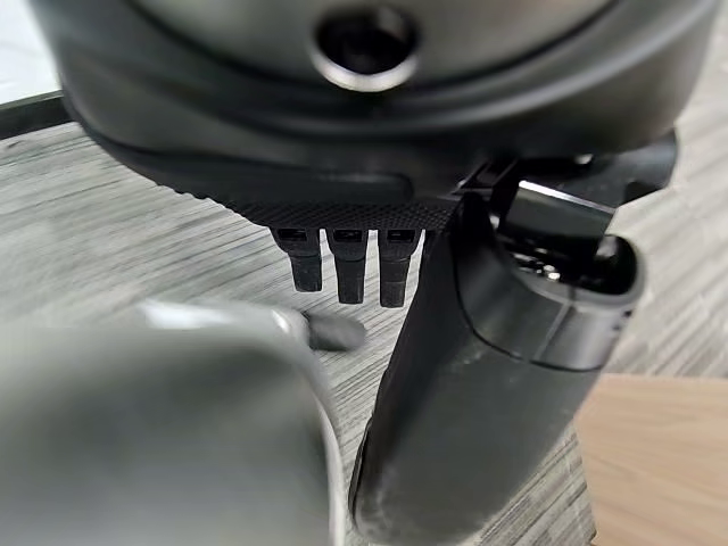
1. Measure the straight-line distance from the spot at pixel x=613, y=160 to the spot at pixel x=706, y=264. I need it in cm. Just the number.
113.4
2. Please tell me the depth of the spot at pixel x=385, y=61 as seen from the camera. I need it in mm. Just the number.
39
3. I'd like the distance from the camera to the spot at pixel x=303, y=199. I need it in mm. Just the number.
60
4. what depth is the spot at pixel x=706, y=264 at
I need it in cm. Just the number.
86.4
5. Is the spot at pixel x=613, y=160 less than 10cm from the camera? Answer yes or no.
Yes.
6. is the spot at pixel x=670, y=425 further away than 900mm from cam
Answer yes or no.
No.
